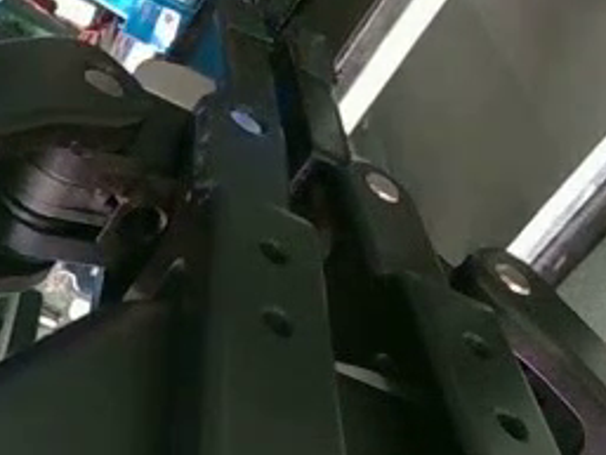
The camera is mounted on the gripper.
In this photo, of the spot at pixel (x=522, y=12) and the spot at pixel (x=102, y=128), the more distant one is the spot at pixel (x=522, y=12).
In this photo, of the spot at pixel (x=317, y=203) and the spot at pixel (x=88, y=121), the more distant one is the spot at pixel (x=317, y=203).
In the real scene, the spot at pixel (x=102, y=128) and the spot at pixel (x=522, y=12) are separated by 17.8 cm, point to point.
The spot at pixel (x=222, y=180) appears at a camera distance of 10.2 cm.
